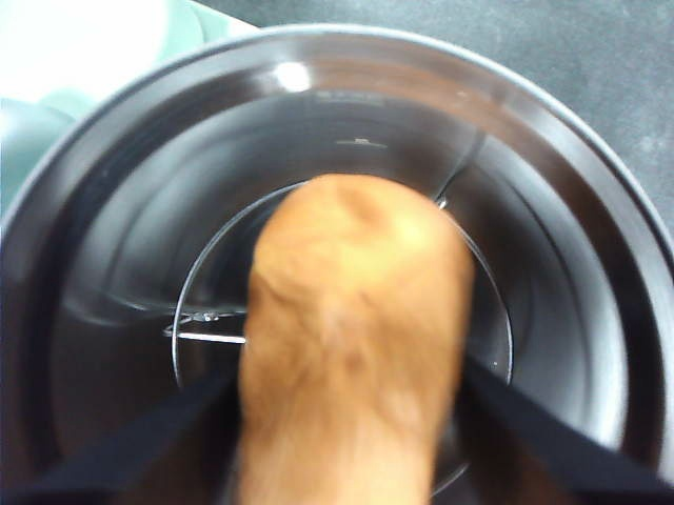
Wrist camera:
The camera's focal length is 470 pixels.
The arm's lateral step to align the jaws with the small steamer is 5.4 centimetres to the right.
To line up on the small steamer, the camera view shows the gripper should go up.
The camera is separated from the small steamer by 10.7 centimetres.
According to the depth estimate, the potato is 8.6 centimetres from the camera.
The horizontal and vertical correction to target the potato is 0.0 centimetres to the right and 2.7 centimetres up.
